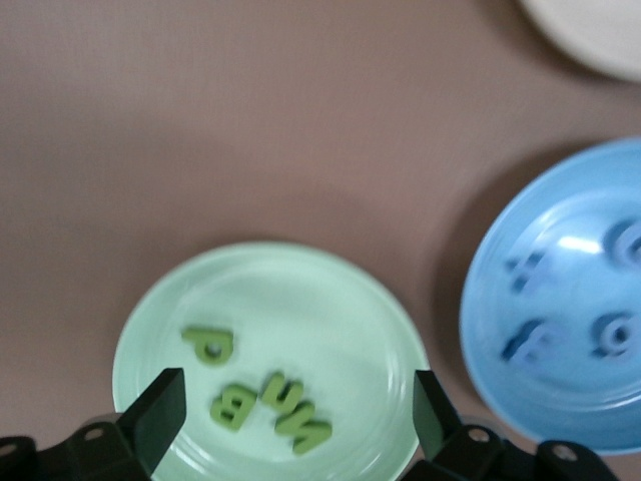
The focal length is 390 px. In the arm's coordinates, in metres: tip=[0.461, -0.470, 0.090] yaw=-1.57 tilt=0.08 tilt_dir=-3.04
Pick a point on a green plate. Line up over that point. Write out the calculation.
Green plate: at (310, 318)
Where the gripper would land: (306, 316)
Gap right in the picture ~ 0.002 m
Gap up in the picture ~ -0.001 m
Picture right, in the arm's axes = (cos(yaw), sin(yaw)) = (cos(-1.57), sin(-1.57)) = (0.001, -1.000)
Picture up, in the arm's axes = (-sin(yaw), cos(yaw)) = (1.000, 0.001)
Move = gap right * picture right + gap up * picture up = 0.002 * (0.001, -1.000) + (-0.001) * (1.000, 0.001) = (-0.001, -0.002) m
Target = tip + move = (0.461, -0.470) + (-0.001, -0.002) = (0.460, -0.472) m
Distance to move = sqrt((-0.001)**2 + (-0.002)**2) = 0.002 m
Lined up to begin with (within 0.02 m)? 0.002 < 0.02, so yes
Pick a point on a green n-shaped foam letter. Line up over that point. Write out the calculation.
Green n-shaped foam letter: at (310, 433)
Where the gripper would land: (306, 316)
Gap right in the picture ~ 0.000 m
Gap up in the picture ~ -0.083 m
Picture right, in the arm's axes = (cos(yaw), sin(yaw)) = (cos(-1.57), sin(-1.57)) = (0.001, -1.000)
Picture up, in the arm's axes = (-sin(yaw), cos(yaw)) = (1.000, 0.001)
Move = gap right * picture right + gap up * picture up = 0.000 * (0.001, -1.000) + (-0.083) * (1.000, 0.001) = (-0.083, 0.000) m
Target = tip + move = (0.461, -0.470) + (-0.083, 0.000) = (0.378, -0.470) m
Distance to move = sqrt((-0.083)**2 + 0.000**2) = 0.083 m
Lined up to begin with (within 0.02 m)? 0.083 >= 0.02, so no
